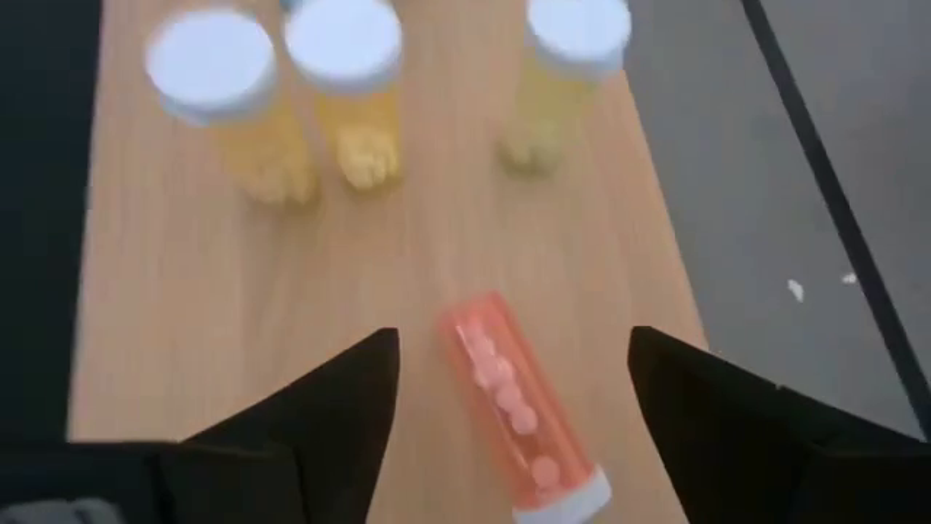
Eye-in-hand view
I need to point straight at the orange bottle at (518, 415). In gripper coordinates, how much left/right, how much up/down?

right by 0.005 metres, then down by 0.041 metres

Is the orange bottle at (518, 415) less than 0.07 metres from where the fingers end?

yes

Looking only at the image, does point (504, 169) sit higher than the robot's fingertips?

yes

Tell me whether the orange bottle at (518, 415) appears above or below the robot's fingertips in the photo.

below

